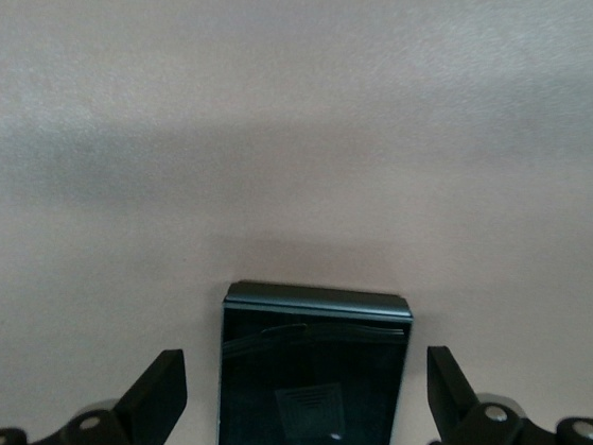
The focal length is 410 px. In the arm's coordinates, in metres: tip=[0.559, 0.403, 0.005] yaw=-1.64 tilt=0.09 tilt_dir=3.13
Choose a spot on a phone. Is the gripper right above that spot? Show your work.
Phone: at (313, 384)
Spot straight below the gripper: (306, 355)
Offset right in the picture ≈ 0.003 m
Offset up in the picture ≈ -0.010 m
Picture right, in the arm's axes = (cos(yaw), sin(yaw)) = (cos(-1.64), sin(-1.64)) = (-0.069, -0.998)
Picture up, in the arm's axes = (-sin(yaw), cos(yaw)) = (0.998, -0.069)
Move = offset right × picture right + offset up × picture up = 0.003 × (-0.069, -0.998) + (-0.010) × (0.998, -0.069) = (-0.010, -0.002) m
Target = tip + move = (0.559, 0.403) + (-0.010, -0.002) = (0.549, 0.401) m
Distance to move = √((-0.010)² + (-0.002)²) = 0.010 m
Lined up (within 0.02 m)? 0.010 < 0.02, so yes
